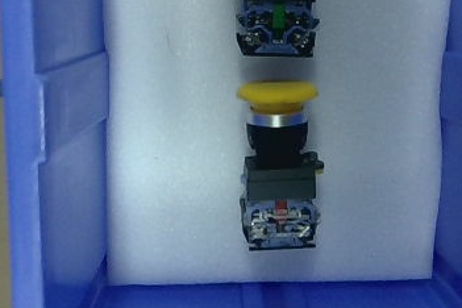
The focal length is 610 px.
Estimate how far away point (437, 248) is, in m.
0.322
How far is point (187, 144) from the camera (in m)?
0.317
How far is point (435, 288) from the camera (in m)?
0.318
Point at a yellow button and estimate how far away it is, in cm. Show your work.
Location: (271, 98)
Edges: (240, 98), (313, 98)
Span in pixels = 313 − 240 = 73 px
True span ≈ 3.4 cm
Depth = focal length × true span / span in pixels = 610 × 3.4 / 73 = 28.4 cm
